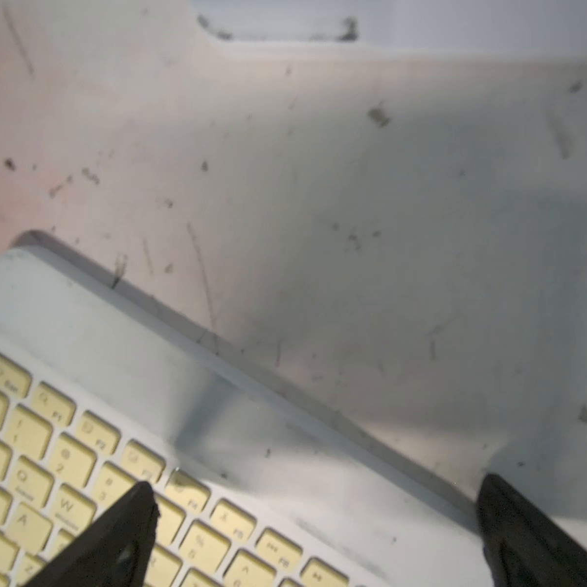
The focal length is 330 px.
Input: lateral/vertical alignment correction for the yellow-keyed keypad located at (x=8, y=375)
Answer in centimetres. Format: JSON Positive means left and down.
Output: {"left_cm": 10.3, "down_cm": -1.8}
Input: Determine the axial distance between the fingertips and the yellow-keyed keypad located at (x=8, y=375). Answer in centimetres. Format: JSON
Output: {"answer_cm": 2.6}
